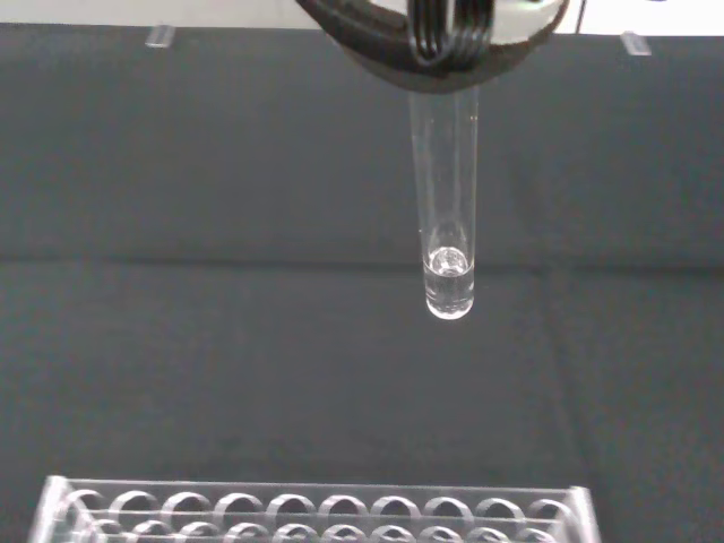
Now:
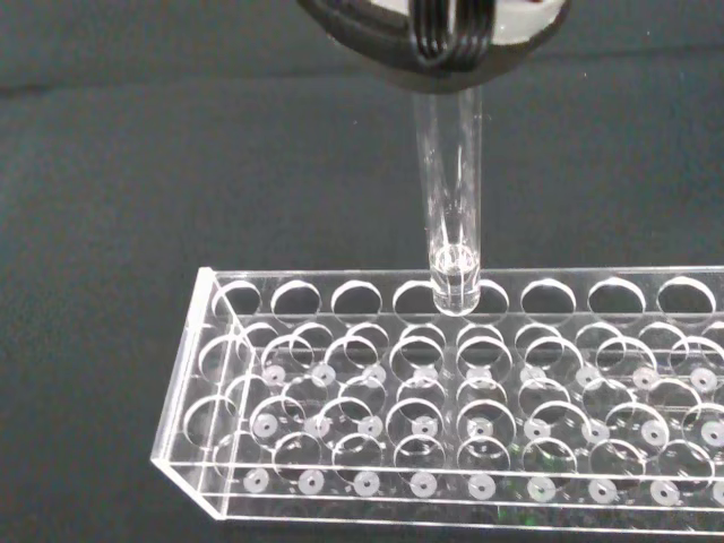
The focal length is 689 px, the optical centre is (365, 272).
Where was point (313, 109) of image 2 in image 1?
[180, 299]
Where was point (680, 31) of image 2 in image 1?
[487, 251]
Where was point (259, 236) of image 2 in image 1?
[117, 421]
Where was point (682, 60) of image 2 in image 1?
[486, 277]
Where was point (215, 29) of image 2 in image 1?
[99, 216]
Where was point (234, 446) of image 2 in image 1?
out of view
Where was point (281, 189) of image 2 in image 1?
[142, 375]
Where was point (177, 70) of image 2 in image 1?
[59, 253]
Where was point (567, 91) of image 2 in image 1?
[394, 297]
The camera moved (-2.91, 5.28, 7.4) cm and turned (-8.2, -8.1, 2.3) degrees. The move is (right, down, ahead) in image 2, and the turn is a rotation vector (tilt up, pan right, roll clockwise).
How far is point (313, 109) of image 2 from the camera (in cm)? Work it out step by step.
Match in image 1: (180, 299)
Lens distortion: small
Without the rotation = (180, 299) rotated by (8.2, 8.1, -2.3) degrees = (280, 206)
Shift in y = 206 - 109 = 97 px
Pixels from centre = 206 - 272 = -66 px
Depth = (focal length × move down - pixels from centre × move ahead) / shift = (689 × 5.28 - (-66) × 7.4) / 97 = (3637.92 - (-488.4)) / 97 = 4126.32 / 97 = 42.5 cm
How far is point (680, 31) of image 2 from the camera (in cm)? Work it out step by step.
Match in image 1: (487, 251)
Lens distortion: small
Without the rotation = (487, 251) rotated by (8.2, 8.1, -2.3) degrees = (591, 141)
Shift in y = 141 - 31 = 110 px
Pixels from centre = 141 - 272 = -131 px
Depth = (focal length × move down - pixels from centre × move ahead) / shift = (689 × 5.28 - (-131) × 7.4) / 110 = (3637.92 - (-969.4)) / 110 = 4607.32 / 110 = 41.9 cm
